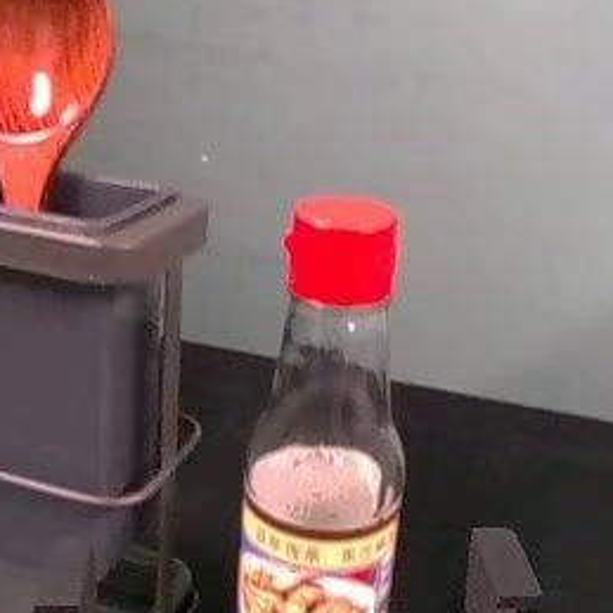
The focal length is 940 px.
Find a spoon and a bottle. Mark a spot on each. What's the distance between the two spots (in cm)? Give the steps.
Spoon: at (27, 22), depth ≈ 31.0 cm
Bottle: at (323, 491), depth ≈ 25.4 cm
Offset across the image ≈ 16.7 cm
Depth offset = 31.0 - 25.4 = 5.6 cm
Distance = √(offset across the image² + depth offset²) = √(16.7² + 5.6²) = 17.6 cm
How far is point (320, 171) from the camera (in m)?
0.83
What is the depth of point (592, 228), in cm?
77.0
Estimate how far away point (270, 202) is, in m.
0.86
